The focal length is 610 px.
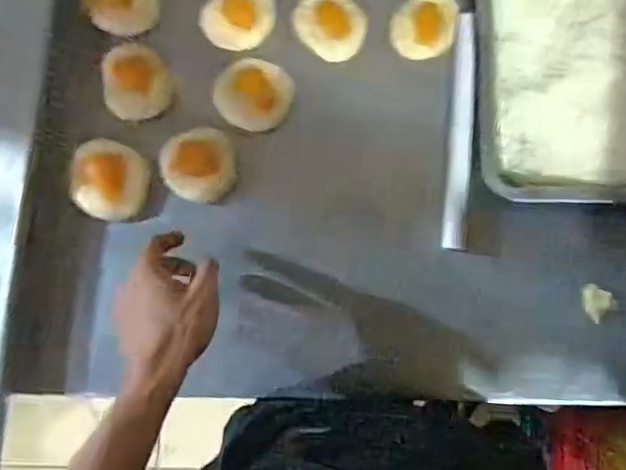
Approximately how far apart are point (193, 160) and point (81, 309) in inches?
7.08

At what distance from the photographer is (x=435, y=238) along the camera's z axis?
1.997 ft

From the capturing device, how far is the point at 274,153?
0.63 m

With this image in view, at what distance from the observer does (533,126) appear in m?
0.62

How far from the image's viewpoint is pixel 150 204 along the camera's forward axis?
65.1 centimetres

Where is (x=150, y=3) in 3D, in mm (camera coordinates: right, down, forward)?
(-172, -254, 709)

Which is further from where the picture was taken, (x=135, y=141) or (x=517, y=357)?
(x=135, y=141)

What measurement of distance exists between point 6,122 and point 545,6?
0.59m

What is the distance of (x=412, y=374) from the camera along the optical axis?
1.975 feet

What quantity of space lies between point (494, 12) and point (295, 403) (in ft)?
1.49

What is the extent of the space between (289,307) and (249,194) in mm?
122

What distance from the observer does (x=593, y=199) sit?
0.57 meters

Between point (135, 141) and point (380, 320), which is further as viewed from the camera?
point (135, 141)

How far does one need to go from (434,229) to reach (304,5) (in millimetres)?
276

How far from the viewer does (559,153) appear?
1.979ft

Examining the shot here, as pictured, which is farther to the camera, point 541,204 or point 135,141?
point 135,141

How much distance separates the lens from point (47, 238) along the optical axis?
0.65 metres

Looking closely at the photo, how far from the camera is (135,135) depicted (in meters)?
0.69

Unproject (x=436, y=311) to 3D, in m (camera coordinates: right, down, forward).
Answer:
(0.126, 0.078, 0.607)

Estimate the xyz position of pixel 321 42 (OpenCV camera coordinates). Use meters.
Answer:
(0.011, -0.202, 0.644)

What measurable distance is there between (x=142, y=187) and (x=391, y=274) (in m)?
0.26
